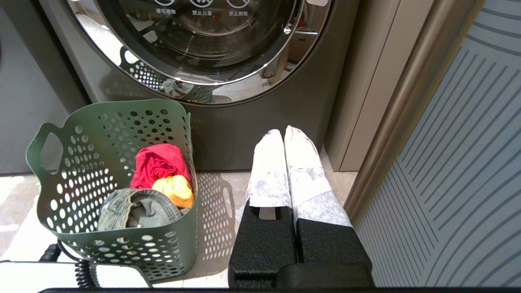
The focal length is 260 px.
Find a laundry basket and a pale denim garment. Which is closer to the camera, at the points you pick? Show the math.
Laundry basket: at (107, 130), depth ≈ 68.1 cm
Pale denim garment: at (134, 208), depth ≈ 60.1 cm
Depths: 60.1 < 68.1
Closer: pale denim garment
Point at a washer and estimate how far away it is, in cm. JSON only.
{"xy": [239, 57], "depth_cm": 60.4}
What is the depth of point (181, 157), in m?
0.746
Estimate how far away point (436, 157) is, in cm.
30.4
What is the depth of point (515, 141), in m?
0.216
